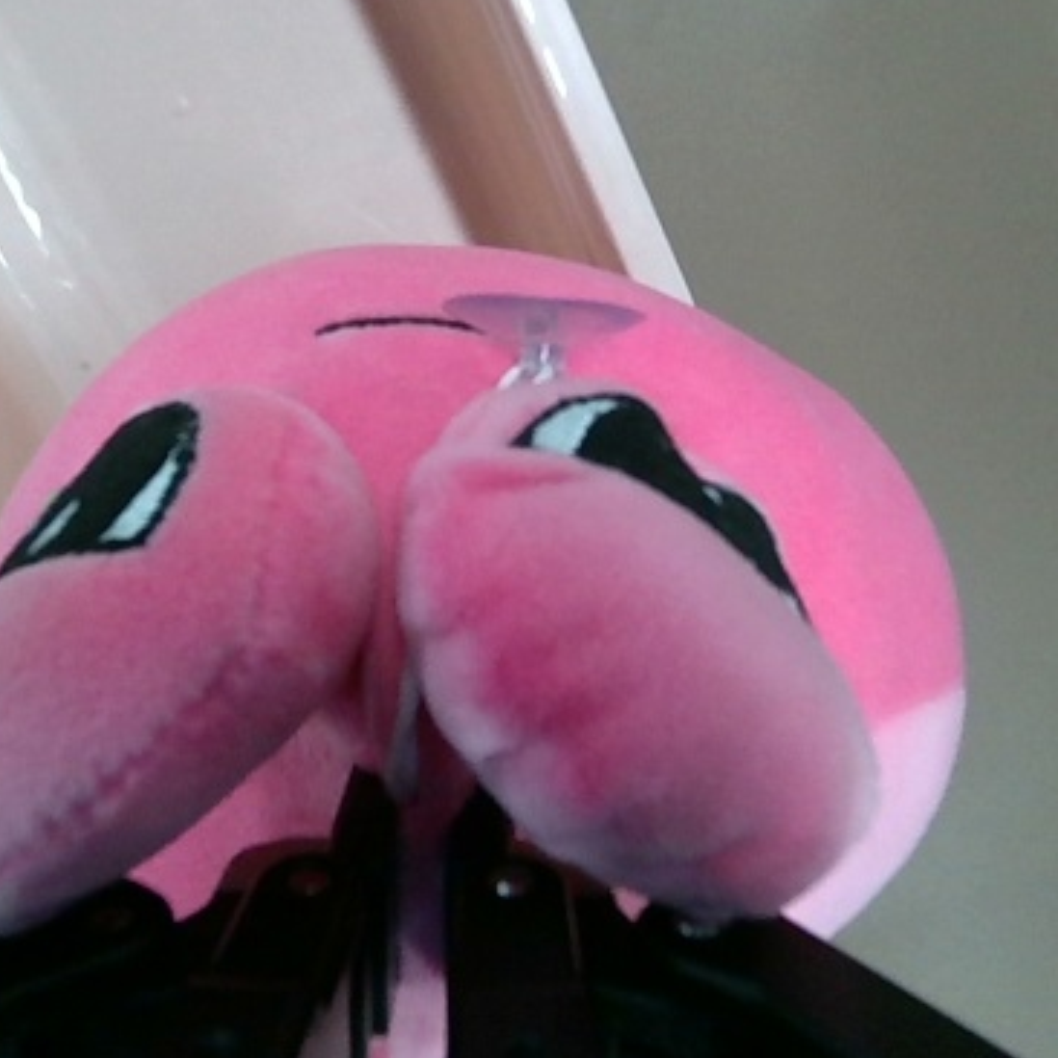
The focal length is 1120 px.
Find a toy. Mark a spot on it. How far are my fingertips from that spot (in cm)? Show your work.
Where the fingertips would meet: pixel (445, 802), depth ≈ 16.4 cm
Toy: pixel (637, 591), depth ≈ 10.6 cm
Forward = object depth − fingertip depth = 10.6 − 16.4 = -5.8 cm
Right of the fingertips ≈ 2.2 cm
Down from the fingertips ≈ -4.1 cm
Distance = √(forward² + right² + down²) = √((-5.8)² + 2.2² + (-4.1)²) = 7.4 cm
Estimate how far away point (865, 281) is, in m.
0.431
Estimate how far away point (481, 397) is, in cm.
13.9
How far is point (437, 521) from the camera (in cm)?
11.2
